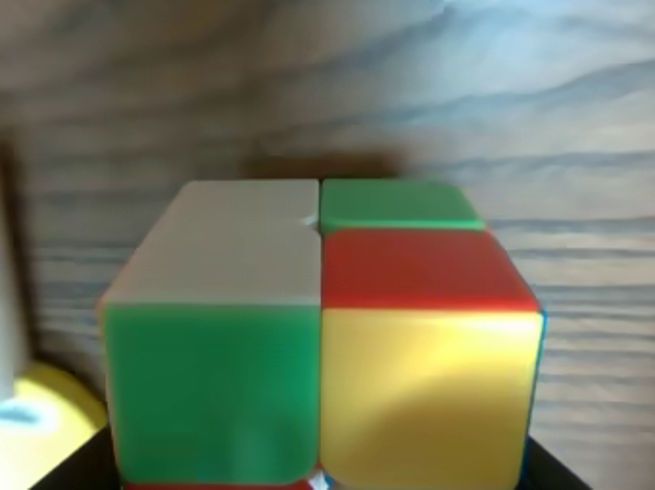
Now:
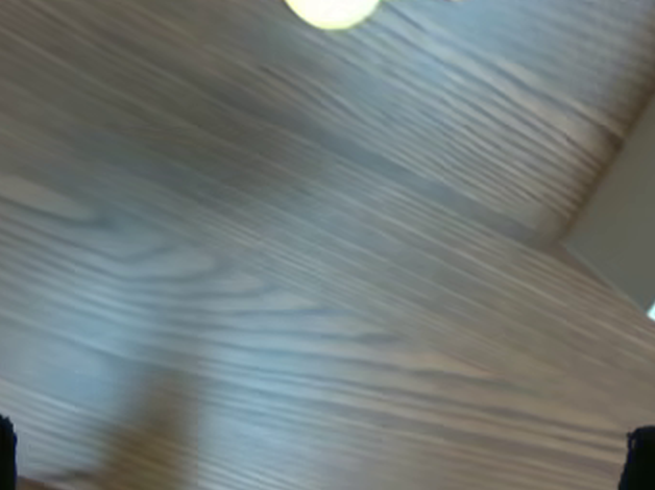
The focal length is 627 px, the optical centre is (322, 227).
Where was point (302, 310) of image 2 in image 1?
out of view
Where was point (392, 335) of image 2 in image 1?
out of view
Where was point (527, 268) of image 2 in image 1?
out of view
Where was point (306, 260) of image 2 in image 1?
out of view
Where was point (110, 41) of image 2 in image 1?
out of view
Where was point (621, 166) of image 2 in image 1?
out of view
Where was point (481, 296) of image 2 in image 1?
out of view
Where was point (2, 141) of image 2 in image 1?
out of view
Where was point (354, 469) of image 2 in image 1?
out of view
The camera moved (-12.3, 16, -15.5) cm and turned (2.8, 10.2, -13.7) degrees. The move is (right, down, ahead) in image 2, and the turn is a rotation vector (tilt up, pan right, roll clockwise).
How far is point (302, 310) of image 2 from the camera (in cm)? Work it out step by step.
Match in image 1: out of view, so can't triangulate
Estimated depth ≈ 36.0 cm
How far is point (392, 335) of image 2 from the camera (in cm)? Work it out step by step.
Match in image 1: out of view, so can't triangulate
Estimated depth ≈ 37.0 cm
